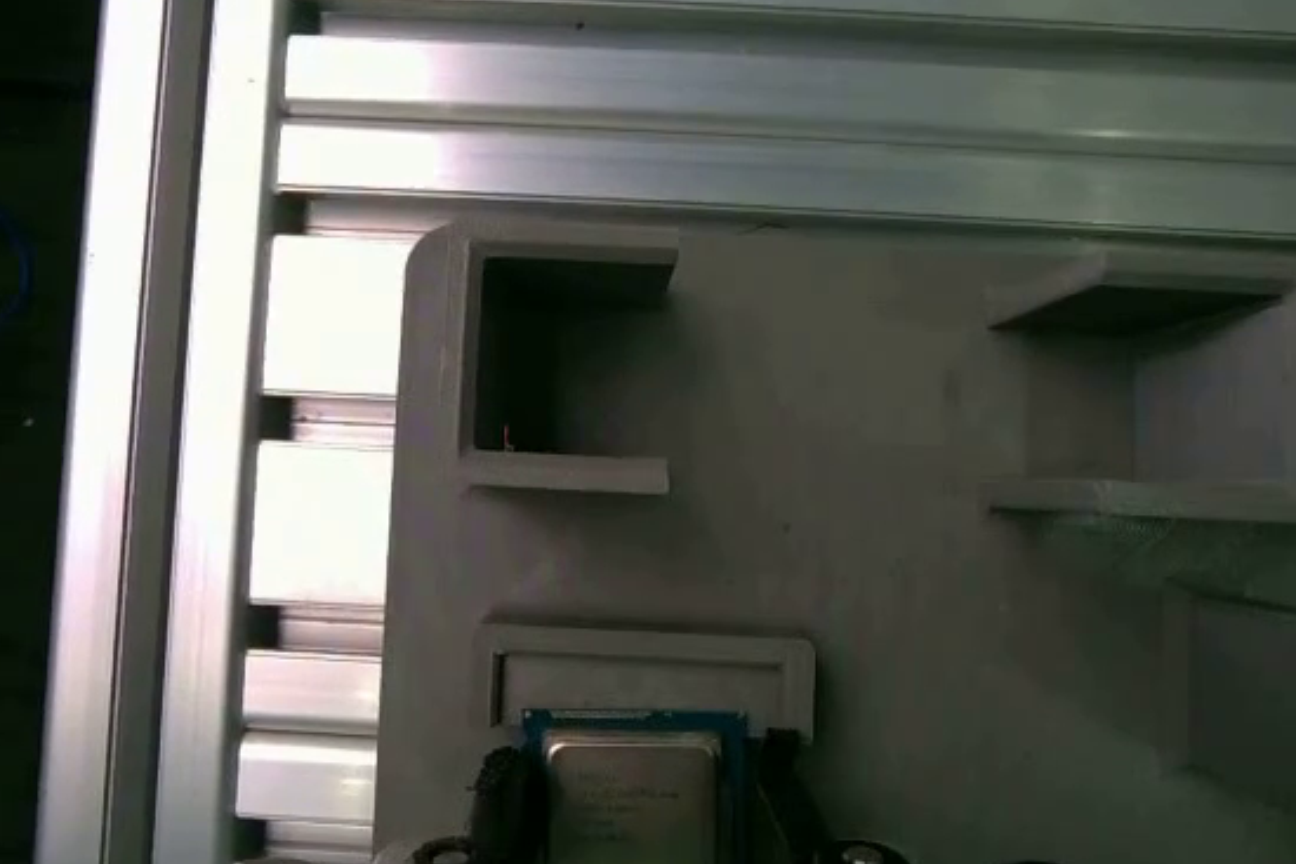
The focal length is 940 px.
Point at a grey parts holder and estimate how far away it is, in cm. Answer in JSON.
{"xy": [1179, 394], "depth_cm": 15.9}
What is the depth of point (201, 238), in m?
0.185
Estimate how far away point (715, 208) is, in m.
0.184
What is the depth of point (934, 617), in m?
0.171
